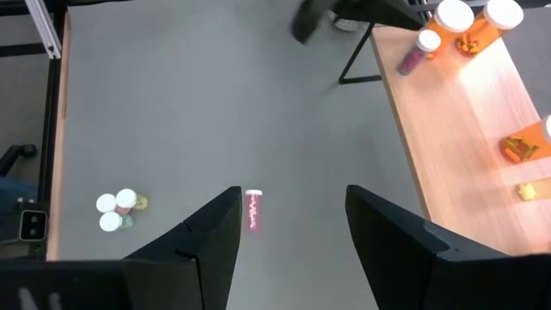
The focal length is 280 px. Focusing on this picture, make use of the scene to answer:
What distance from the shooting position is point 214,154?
0.485m

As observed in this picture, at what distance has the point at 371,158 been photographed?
49.9 cm

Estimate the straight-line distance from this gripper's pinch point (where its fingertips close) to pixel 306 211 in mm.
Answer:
365

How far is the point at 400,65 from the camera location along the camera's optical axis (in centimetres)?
38.2

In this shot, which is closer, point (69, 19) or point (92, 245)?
point (92, 245)

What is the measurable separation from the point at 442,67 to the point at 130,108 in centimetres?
51.0

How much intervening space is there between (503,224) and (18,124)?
0.747 m

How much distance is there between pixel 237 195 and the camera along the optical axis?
0.315 ft

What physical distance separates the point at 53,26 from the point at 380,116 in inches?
25.06

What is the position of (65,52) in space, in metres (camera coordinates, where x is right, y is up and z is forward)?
(-0.398, 0.195, 0.531)

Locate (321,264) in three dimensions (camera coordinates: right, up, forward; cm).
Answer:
(7.6, -17.4, 43.9)

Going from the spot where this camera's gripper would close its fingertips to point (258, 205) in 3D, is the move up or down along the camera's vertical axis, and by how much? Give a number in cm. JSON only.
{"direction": "down", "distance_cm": 6.5}

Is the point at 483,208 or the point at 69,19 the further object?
the point at 69,19

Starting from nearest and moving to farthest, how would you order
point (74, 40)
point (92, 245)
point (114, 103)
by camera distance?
point (92, 245), point (114, 103), point (74, 40)

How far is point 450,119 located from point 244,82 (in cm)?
34.3

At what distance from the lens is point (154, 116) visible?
50.0cm

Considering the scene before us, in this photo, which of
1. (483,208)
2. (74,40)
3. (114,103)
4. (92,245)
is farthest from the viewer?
(74,40)

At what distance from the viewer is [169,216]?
44.9cm

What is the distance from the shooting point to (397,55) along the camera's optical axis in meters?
0.393

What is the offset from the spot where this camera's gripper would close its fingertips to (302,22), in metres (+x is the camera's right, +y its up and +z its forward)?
(0.014, 0.125, 0.118)

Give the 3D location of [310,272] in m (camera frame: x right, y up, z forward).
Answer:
(0.058, -0.184, 0.435)

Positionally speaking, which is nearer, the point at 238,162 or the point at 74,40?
the point at 238,162

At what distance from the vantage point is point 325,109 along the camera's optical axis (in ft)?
1.716

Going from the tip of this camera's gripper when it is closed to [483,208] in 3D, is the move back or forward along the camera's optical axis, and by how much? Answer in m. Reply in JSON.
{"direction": "forward", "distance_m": 0.223}

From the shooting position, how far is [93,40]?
54.4cm

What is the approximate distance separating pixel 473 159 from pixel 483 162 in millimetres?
13

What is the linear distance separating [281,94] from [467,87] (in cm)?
29.3
